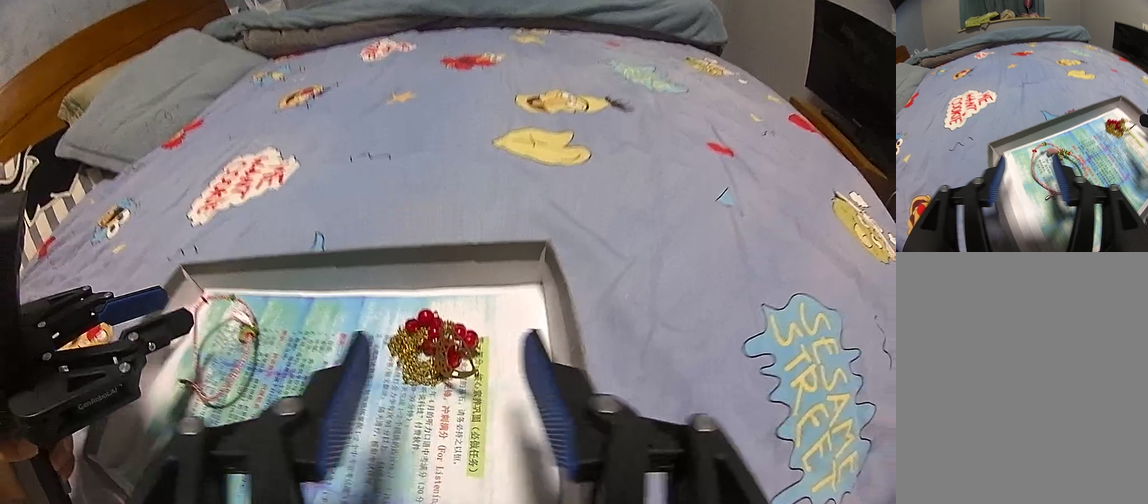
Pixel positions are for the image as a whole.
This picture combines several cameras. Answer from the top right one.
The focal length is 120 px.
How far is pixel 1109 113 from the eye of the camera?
0.204 metres

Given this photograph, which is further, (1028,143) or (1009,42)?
(1009,42)

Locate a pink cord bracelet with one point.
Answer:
[1049,164]

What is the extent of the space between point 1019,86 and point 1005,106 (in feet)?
0.295

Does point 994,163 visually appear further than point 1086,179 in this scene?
Yes

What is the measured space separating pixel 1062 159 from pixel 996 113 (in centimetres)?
16.6

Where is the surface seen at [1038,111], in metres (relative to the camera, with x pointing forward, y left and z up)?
(0.243, -0.033, 0.031)

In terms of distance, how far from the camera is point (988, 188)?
72mm

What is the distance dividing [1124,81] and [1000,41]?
0.945 metres

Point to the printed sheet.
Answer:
(1107,155)

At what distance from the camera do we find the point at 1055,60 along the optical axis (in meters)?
0.456

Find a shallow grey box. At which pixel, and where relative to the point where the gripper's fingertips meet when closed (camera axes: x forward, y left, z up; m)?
(1070, 116), offset (0.053, -0.071, 0.053)

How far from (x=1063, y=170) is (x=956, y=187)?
165mm

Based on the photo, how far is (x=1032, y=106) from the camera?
25.4 cm

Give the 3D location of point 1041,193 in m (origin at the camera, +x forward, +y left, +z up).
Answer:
(0.134, -0.024, -0.086)

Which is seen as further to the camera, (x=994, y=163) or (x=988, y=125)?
(x=988, y=125)

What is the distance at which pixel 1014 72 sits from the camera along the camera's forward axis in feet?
1.307

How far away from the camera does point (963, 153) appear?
0.193 m

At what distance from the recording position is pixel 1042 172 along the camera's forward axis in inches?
6.13

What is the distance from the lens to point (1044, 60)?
0.460 meters
